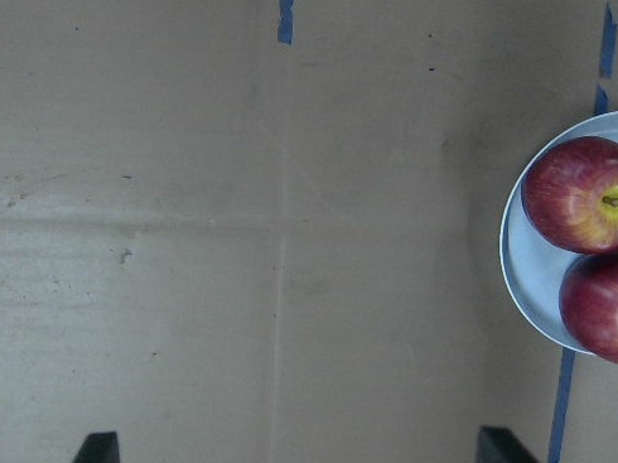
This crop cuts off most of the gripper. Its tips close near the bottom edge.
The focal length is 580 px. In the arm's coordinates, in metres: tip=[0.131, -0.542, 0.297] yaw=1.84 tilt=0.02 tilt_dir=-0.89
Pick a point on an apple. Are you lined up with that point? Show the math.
Apple: at (585, 191)
Going straight down, the gripper lands at: (275, 268)
Gap right in the image ≈ 0.199 m
Gap up in the image ≈ 0.058 m
Image right, in the arm's axes = (cos(yaw), sin(yaw)) = (cos(1.84), sin(1.84)) = (-0.266, 0.964)
Image up, in the arm's axes = (-sin(yaw), cos(yaw)) = (-0.964, -0.266)
Move = gap right * image right + gap up * image up = 0.199 * (-0.266, 0.964) + 0.058 * (-0.964, -0.266) = (-0.109, 0.176) m
Target = tip + move = (0.131, -0.542) + (-0.109, 0.176) = (0.022, -0.366) m
Distance to move = sqrt((-0.109)^2 + 0.176^2) = 0.207 m
Lined up (within 0.02 m)? 0.207 >= 0.02, so no
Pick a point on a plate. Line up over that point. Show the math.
Plate: at (535, 264)
Going straight down, the gripper lands at: (275, 268)
Gap right in the image ≈ 0.199 m
Gap up in the image ≈ 0.000 m
Image right, in the arm's axes = (cos(yaw), sin(yaw)) = (cos(1.84), sin(1.84)) = (-0.266, 0.964)
Image up, in the arm's axes = (-sin(yaw), cos(yaw)) = (-0.964, -0.266)
Move = gap right * image right + gap up * image up = 0.199 * (-0.266, 0.964) + 0.000 * (-0.964, -0.266) = (-0.053, 0.192) m
Target = tip + move = (0.131, -0.542) + (-0.053, 0.192) = (0.078, -0.350) m
Distance to move = sqrt((-0.053)^2 + 0.192^2) = 0.199 m
Lined up before moving (within 0.02 m)? 0.199 >= 0.02, so no
